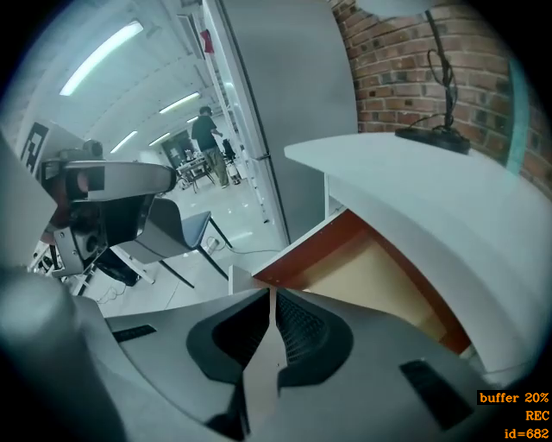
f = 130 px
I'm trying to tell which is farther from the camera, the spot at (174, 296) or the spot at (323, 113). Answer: The spot at (174, 296)
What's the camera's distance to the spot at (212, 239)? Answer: 128.2 cm
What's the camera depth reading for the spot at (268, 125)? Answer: 42.2 cm
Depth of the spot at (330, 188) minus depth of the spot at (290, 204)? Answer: -44.7 cm
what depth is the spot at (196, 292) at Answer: 96.0 cm
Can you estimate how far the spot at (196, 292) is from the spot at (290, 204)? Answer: 107.2 cm
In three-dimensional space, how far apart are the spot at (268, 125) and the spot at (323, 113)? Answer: 24.8 cm
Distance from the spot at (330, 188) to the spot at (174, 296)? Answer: 148.8 cm
